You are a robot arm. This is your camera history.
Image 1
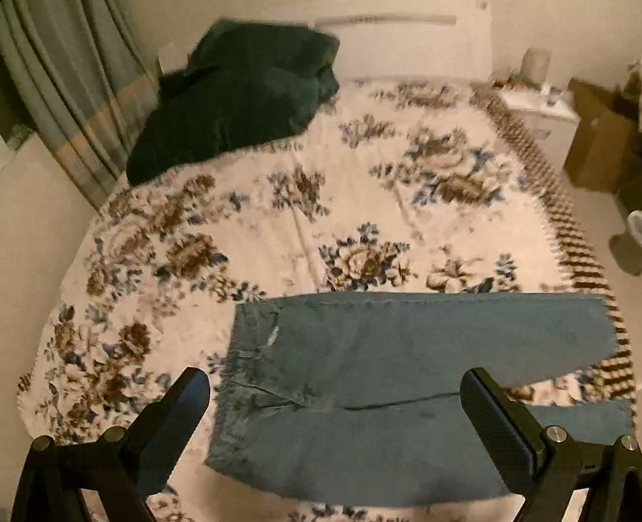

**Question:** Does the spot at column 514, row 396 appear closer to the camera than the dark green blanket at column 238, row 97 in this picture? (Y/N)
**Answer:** Y

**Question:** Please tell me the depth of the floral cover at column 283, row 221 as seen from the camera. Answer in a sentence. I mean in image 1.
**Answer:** I'd say 83.2cm.

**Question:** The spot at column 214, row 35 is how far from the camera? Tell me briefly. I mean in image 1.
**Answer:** Roughly 116.2cm.

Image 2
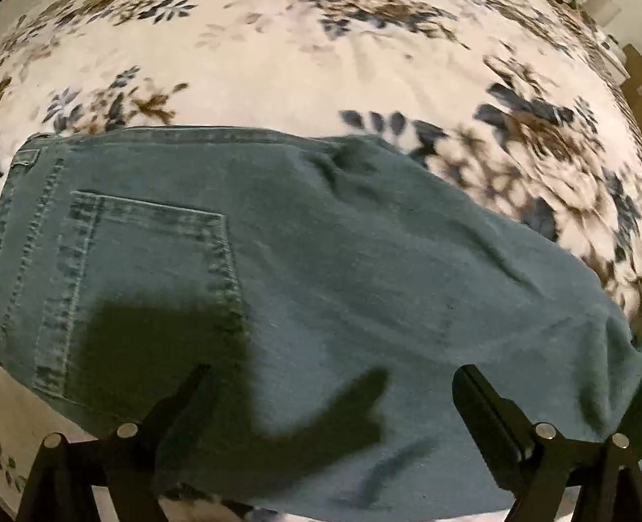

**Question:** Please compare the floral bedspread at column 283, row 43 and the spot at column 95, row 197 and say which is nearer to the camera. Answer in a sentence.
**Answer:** Pretty sure it's the spot at column 95, row 197.

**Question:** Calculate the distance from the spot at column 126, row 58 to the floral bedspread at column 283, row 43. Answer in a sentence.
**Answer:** It comes to 17.3cm.

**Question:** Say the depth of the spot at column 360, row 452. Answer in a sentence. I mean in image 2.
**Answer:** I'd estimate 14.3cm.

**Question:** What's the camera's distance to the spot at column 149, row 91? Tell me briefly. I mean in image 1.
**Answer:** 146.3cm from the camera.

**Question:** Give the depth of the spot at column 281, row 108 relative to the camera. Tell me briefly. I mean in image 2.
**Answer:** 20.4cm from the camera.

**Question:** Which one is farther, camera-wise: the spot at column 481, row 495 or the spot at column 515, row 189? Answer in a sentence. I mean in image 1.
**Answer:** The farther one is the spot at column 515, row 189.

